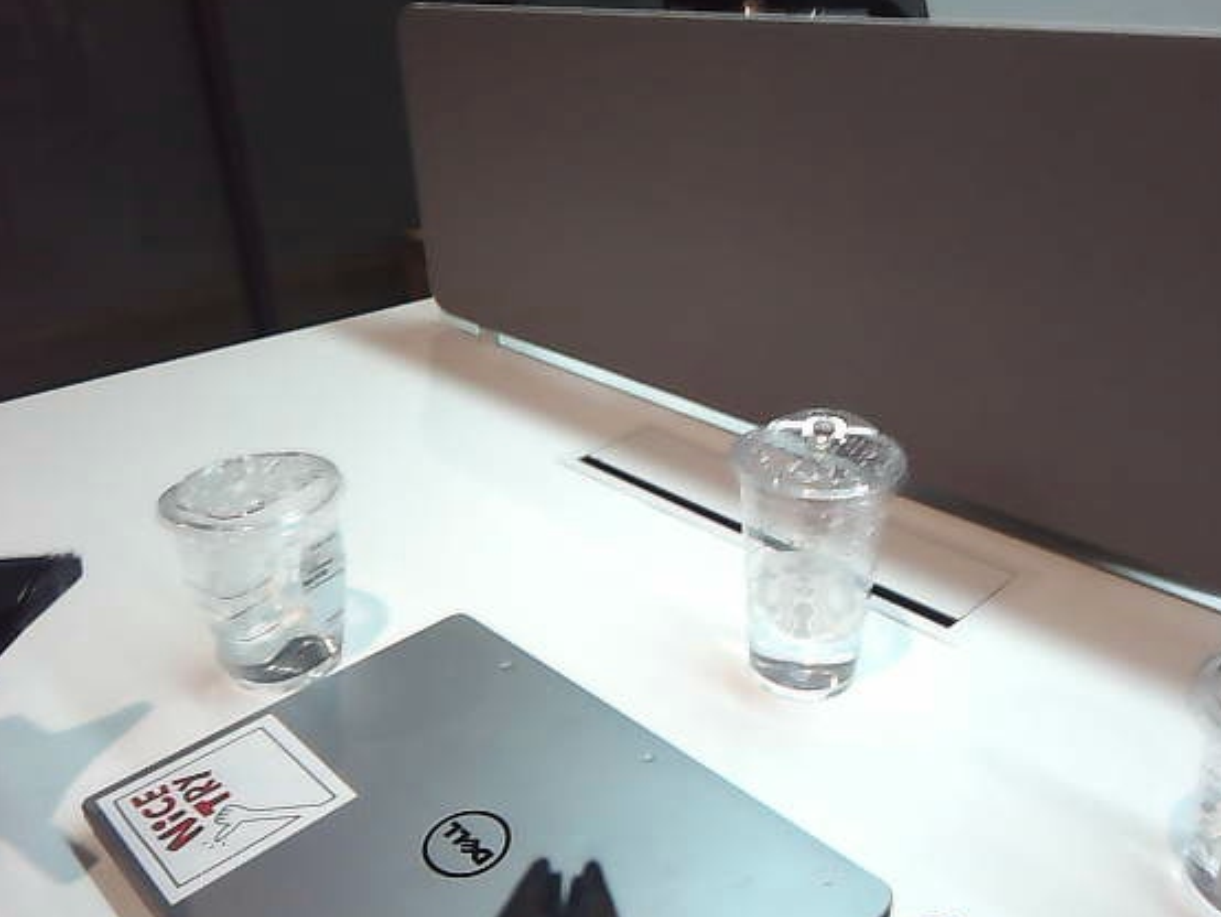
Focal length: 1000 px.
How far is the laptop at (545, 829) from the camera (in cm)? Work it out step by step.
True size ~ 33.2 cm
Edges: (96, 833), (794, 828)
Apparent size = sqrt((794 - 96)**2 + (833 - 828)**2) = 698 px
Distance = focal length * true size / apparent size = 1000 * 33.2 / 698 = 47.6 cm
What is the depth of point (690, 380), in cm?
93.5
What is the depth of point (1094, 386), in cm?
65.8
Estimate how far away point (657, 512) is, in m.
0.795
